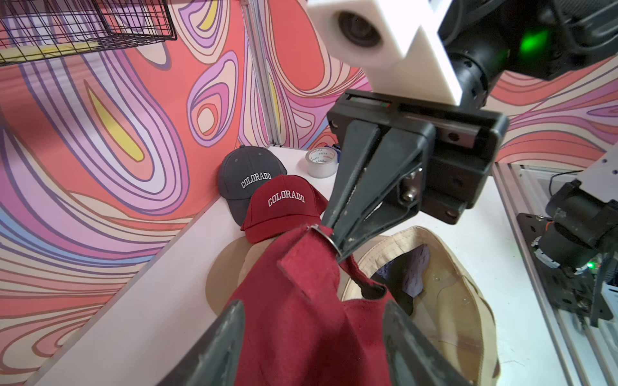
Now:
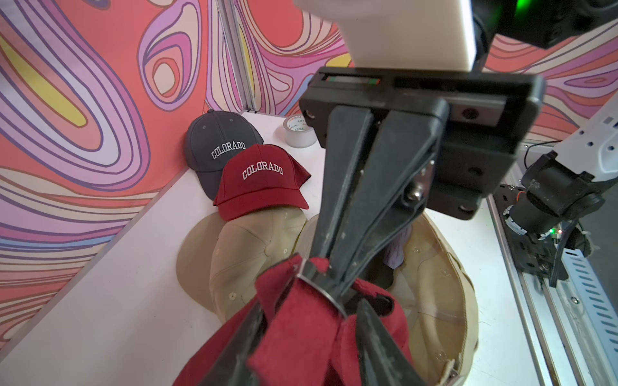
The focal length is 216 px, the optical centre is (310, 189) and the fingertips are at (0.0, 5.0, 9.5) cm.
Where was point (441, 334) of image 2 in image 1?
[462, 363]
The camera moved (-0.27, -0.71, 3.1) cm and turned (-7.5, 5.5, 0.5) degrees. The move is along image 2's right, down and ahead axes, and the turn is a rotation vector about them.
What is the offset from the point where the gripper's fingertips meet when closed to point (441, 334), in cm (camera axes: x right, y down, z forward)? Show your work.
Same point in image 1: (462, 363)
Lens distortion: small
With the camera's turn undone = (462, 363) rotated by (7.5, -5.5, -0.5) degrees = (423, 312)
Disparity in y = 312 − 334 = -22 px
Pixels from centre = 312 − 189 = 123 px
Depth = (focal length × move down − pixels from centre × move ahead) / disparity = (216 × (-0.71) − 123 × 3.1) / (-22) = (-153.36 − 381.3) / (-22) = -534.66 / (-22) = 24.3 cm
Right of the camera ≈ 14.8 cm
Down from the camera ≈ 15.2 cm
Offset = (right, down, depth) − fingertips = (14.8, 15.2, 24.3) − (0.0, 5.0, 9.5) = (14.8, 10.2, 14.8) cm
Would the fingertips close on that exact spot? no
